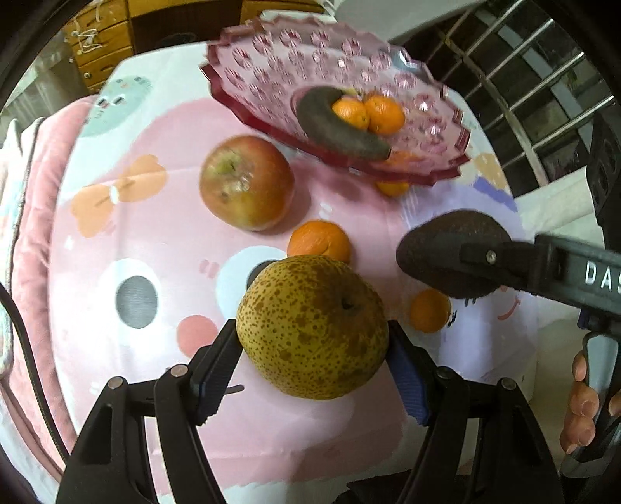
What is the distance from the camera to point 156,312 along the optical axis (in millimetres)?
152

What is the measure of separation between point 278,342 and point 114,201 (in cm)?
19.7

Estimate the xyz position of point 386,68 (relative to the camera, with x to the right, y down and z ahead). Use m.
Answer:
(0.103, -0.259, 0.227)

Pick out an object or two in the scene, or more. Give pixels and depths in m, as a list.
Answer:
- apple (247, 182): 0.133 m
- speckled pear (313, 328): 0.083 m
- cartoon tablecloth (128, 240): 0.155 m
- dark banana (338, 132): 0.168 m

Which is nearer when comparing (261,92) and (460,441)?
(460,441)

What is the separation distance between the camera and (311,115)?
177 mm

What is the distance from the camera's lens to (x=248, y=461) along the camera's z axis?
14.3cm

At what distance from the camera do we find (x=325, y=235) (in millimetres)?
158

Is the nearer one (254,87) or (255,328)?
(255,328)

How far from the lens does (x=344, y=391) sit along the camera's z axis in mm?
88

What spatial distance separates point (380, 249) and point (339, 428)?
6.46 inches

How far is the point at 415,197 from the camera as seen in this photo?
0.233 metres

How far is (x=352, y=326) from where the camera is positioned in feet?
0.285

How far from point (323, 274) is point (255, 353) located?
4.3cm

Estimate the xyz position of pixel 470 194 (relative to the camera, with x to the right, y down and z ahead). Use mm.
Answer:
(224, -95, 267)

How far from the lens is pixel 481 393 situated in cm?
6.1

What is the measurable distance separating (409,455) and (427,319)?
0.521 feet

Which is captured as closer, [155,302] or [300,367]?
[300,367]
